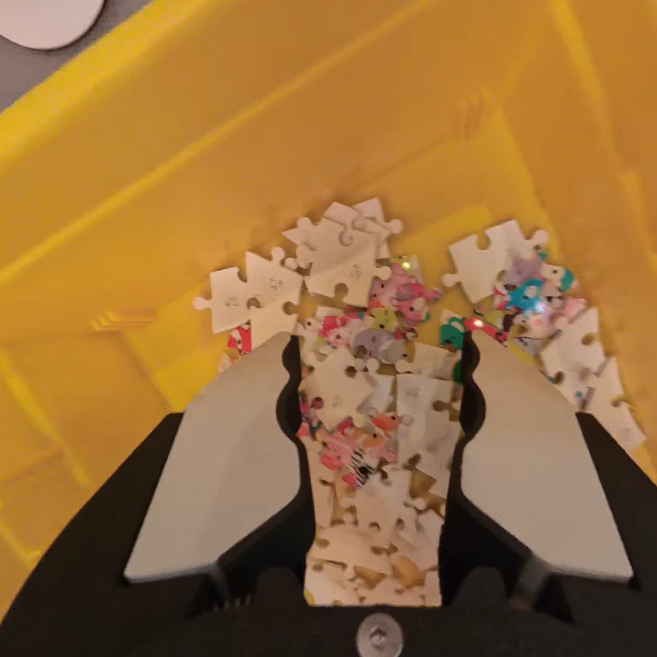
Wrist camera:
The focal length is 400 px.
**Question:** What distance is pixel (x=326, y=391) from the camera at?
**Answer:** Depth: 0.170 m.

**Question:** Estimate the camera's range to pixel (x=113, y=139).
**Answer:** Depth: 0.083 m.

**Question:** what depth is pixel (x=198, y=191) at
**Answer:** About 0.114 m from the camera.

